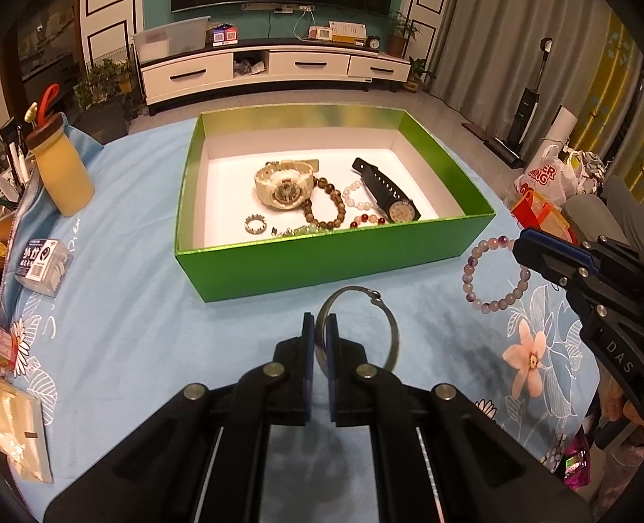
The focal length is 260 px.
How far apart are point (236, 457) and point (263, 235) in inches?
8.39

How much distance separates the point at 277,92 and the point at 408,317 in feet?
6.059

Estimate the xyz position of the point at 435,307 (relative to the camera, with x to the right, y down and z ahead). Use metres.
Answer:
(0.108, 0.044, 0.224)

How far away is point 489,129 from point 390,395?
2.499 metres

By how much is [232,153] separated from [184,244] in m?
0.190

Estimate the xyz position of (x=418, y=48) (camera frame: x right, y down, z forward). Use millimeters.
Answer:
(941, -2029, 1672)

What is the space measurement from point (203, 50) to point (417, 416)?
1807 millimetres

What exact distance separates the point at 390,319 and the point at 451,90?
8.819 ft

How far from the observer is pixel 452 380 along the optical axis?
0.185m

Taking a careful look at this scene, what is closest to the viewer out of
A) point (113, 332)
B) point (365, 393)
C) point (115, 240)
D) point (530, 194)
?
point (365, 393)

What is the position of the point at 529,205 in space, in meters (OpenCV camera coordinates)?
(0.561, -0.145, 0.509)

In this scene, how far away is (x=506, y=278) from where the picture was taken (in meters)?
0.258

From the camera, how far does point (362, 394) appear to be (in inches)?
2.90

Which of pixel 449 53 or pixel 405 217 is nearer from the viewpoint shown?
pixel 405 217

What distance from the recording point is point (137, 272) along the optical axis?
0.651 ft

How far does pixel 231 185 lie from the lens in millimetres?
274

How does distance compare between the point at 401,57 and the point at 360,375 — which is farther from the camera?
the point at 401,57

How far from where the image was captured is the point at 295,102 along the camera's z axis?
1434mm

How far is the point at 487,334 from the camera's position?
8.39 inches

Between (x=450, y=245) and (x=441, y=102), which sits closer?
(x=450, y=245)

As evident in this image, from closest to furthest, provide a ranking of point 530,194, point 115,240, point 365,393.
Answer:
point 365,393, point 115,240, point 530,194

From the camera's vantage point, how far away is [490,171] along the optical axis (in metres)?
1.328

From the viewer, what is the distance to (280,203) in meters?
0.253
